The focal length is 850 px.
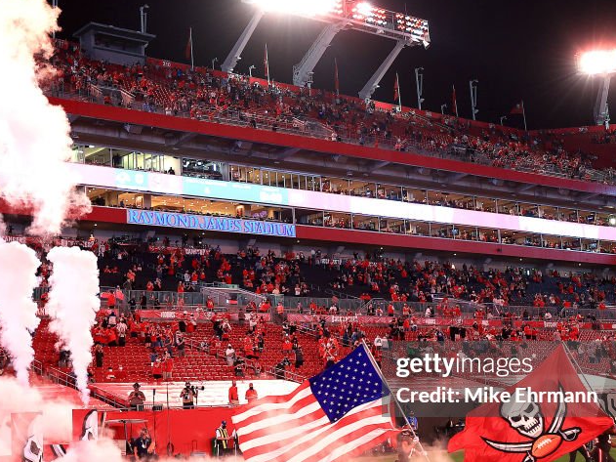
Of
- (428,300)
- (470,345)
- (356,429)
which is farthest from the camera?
(428,300)

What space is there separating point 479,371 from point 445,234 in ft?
95.4

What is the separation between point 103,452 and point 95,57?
149 feet

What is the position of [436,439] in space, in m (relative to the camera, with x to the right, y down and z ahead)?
(4.43, 7.16, 29.03)

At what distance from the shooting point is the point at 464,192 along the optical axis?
226 ft

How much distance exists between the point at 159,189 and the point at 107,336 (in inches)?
772

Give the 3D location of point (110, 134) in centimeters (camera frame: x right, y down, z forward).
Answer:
(-1158, -567, 4978)

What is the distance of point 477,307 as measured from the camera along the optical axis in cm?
4768

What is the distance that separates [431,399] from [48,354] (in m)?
14.8

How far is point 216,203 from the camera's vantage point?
5315cm

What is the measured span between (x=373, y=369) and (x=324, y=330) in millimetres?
26527

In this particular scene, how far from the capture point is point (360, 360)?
1398cm

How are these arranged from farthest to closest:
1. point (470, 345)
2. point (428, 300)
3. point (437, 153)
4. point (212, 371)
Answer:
1. point (437, 153)
2. point (428, 300)
3. point (470, 345)
4. point (212, 371)

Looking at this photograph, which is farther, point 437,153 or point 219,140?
point 437,153

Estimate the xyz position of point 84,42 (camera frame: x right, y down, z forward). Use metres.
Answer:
(-15.19, -12.78, 57.79)

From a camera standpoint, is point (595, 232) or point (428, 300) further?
point (595, 232)

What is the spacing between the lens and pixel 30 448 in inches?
529

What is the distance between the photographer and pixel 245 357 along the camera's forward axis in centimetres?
3490

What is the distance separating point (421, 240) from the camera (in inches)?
2468

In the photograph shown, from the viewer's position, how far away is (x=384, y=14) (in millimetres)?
68670

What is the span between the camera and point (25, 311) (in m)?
25.1

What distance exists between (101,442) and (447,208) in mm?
52413

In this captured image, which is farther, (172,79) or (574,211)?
(574,211)
